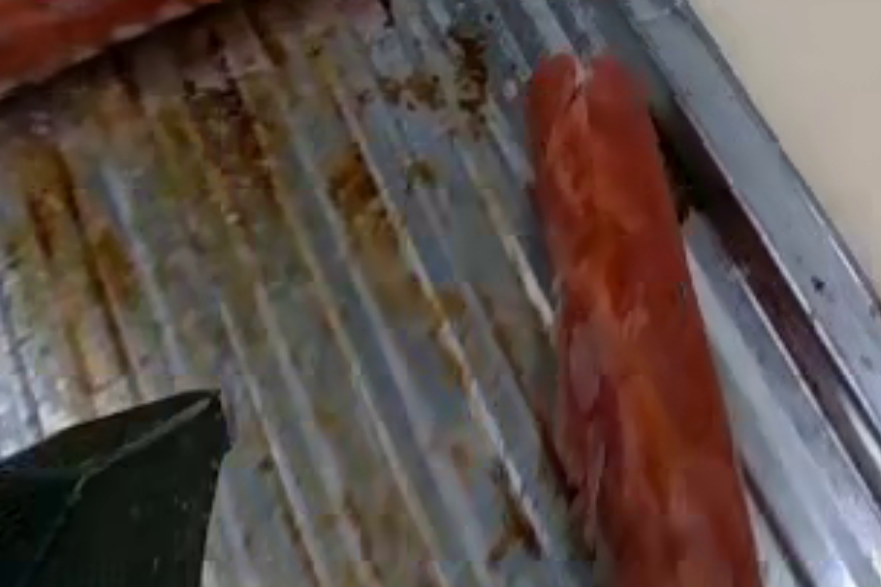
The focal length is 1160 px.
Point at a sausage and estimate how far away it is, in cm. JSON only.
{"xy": [641, 431], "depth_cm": 14.3}
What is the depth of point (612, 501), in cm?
14.2
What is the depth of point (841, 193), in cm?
17.6
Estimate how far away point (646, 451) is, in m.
0.142
